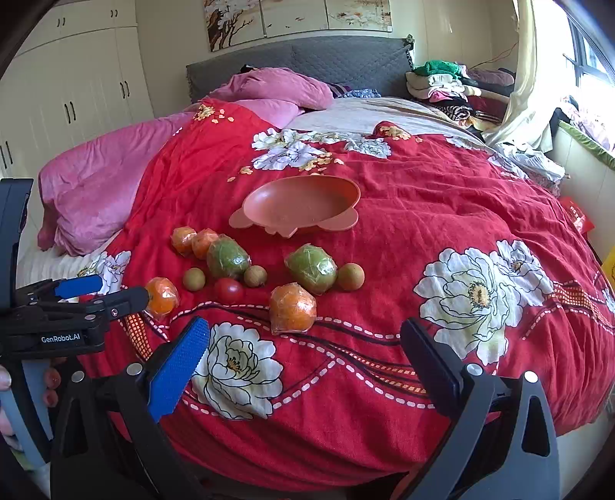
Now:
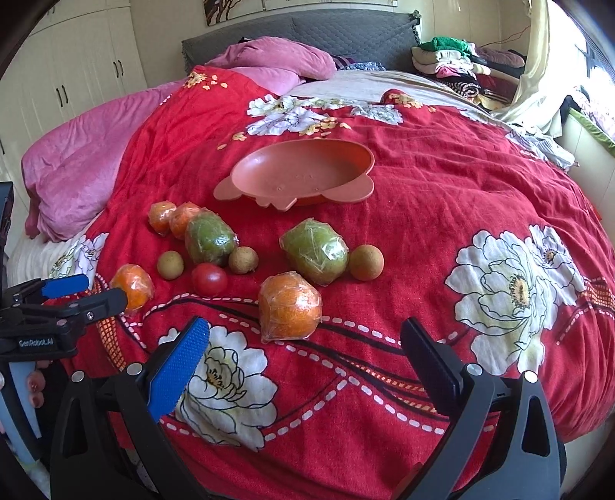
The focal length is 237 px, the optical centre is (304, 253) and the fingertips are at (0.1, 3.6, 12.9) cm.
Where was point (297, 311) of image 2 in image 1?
[298, 309]
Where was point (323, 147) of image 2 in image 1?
[319, 182]
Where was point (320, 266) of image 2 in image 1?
[315, 279]
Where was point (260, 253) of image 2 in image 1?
[268, 270]
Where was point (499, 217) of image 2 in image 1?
[466, 236]
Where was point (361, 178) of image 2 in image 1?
[348, 211]
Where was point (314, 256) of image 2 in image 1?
[311, 272]
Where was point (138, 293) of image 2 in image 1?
[168, 300]
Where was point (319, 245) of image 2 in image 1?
[314, 264]
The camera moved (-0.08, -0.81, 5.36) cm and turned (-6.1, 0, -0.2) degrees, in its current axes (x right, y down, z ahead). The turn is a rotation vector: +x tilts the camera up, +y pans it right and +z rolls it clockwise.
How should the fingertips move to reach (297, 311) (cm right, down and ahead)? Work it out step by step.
In image 1: (298, 309)
Lens distortion: small
Corrected for the turn = (298, 309) rotated by (6.1, 0, 0.2) degrees = (298, 283)
Disparity in y = 283 - 311 = -28 px
Pixels from centre = 283 - 253 = 30 px
Depth = (focal length · move down - pixels from centre · move ahead) / disparity = (237 · (-0.81) - 30 · 5.36) / (-28) = (-191.97 - 160.8) / (-28) = -352.77 / (-28) = 12.6 cm
Right of the camera = (x - centre x) · depth / focal length = (297 - 304) · 12.6 / 237 = -0.4 cm
Down from the camera = (y - centre y) · depth / focal length = (311 - 253) · 12.6 / 237 = 3.1 cm
From the fingertips = (right, down, depth) - fingertips = (-0.4, 3.1, 12.6) - (0.1, 3.6, 12.9) = (-0.5, -0.5, -0.3) cm
Between the fingers? yes
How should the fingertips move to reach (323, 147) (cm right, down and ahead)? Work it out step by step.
In image 1: (319, 182)
Lens distortion: small
Corrected for the turn = (319, 182) rotated by (6.1, 0, 0.2) degrees = (320, 154)
Disparity in y = 154 - 147 = 7 px, too small to triangulate
Depth ≈ 27.4 cm
Right of the camera ≈ 2.3 cm
Down from the camera ≈ -13.3 cm
From the fingertips = (right, down, depth) - fingertips = (2.3, -13.3, 27.4) - (0.1, 3.6, 12.9) = (2.2, -16.9, 14.5) cm
Between the fingers? no
